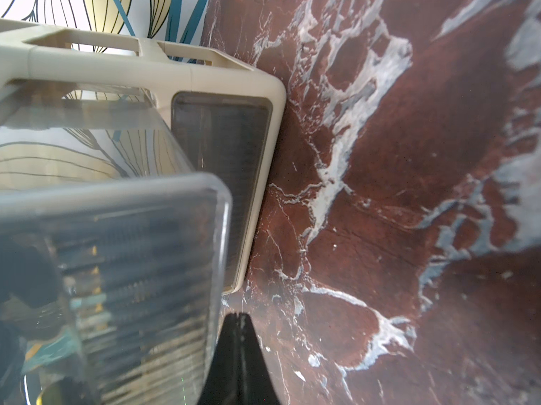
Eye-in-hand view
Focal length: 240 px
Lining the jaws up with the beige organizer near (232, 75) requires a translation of 3 mm left and 80 mm up.
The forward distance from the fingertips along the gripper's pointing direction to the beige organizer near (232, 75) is 95 mm.
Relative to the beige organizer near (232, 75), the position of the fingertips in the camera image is lower.
